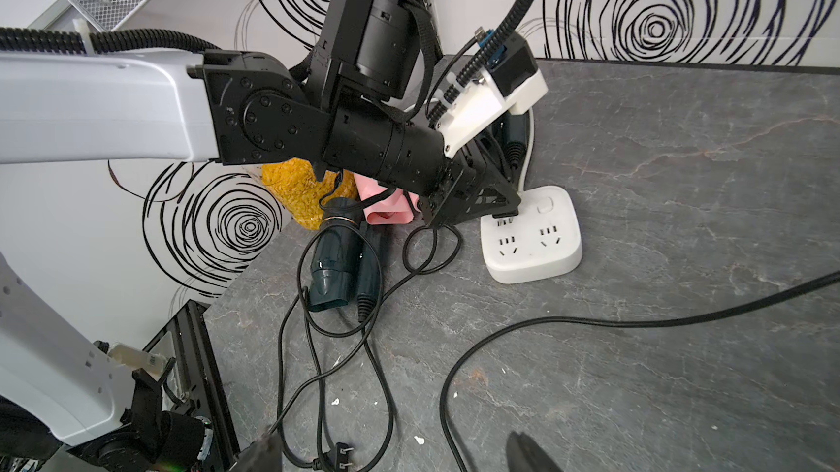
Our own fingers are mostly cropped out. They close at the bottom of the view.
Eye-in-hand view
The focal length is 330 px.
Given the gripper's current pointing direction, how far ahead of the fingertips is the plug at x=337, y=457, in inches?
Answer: The plug at x=337, y=457 is 6.3 in ahead.
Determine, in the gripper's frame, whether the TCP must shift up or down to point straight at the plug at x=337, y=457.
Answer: In the gripper's own frame, the vertical direction toward the plug at x=337, y=457 is down.
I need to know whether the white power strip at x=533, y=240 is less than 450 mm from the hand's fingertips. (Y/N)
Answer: Y
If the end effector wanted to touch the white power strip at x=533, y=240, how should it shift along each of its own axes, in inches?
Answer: Move 5.6 in right, 1.9 in down and 10.1 in forward.
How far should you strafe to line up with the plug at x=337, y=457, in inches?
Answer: It's 2.4 in left.
